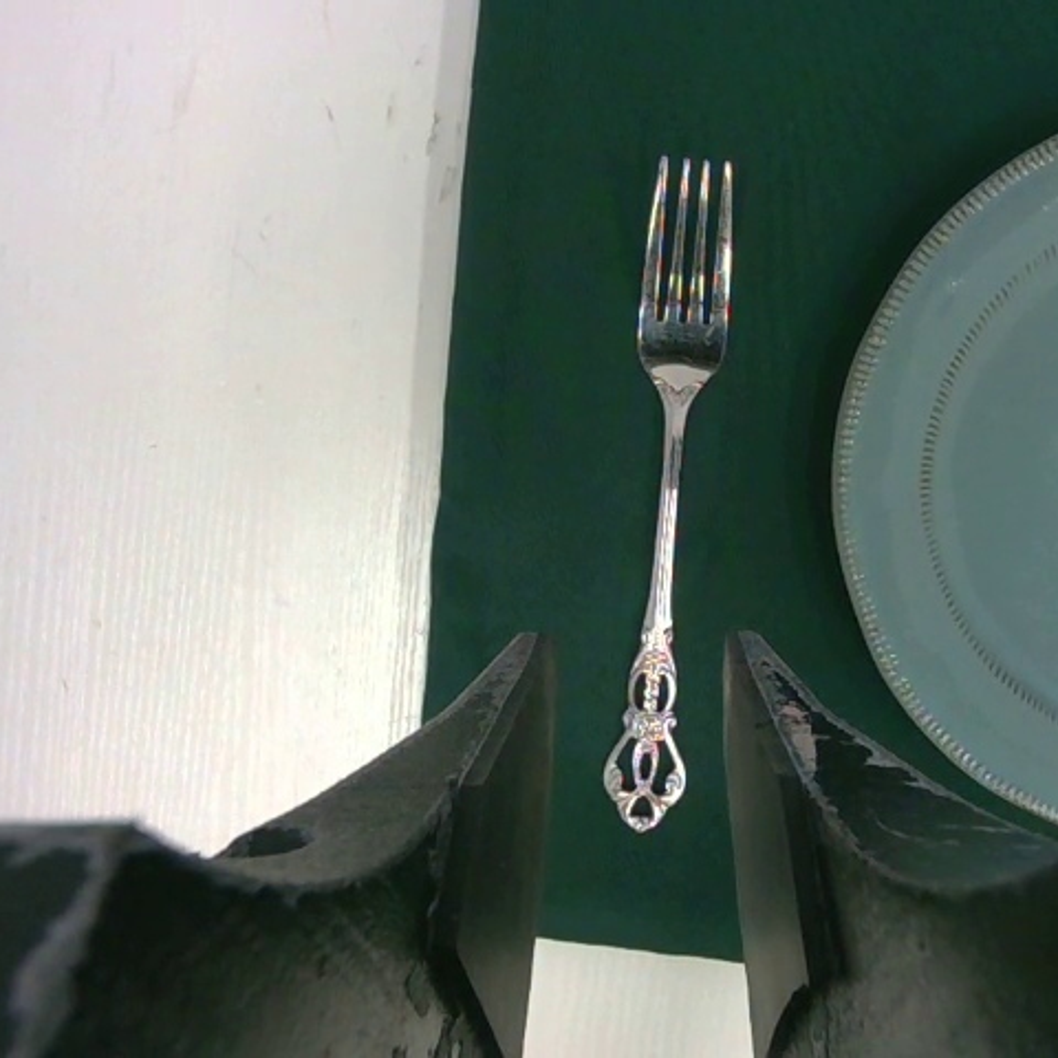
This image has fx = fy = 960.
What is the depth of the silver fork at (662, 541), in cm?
30.3
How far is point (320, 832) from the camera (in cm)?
7.4
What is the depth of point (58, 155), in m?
0.298
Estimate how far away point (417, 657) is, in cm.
30.7
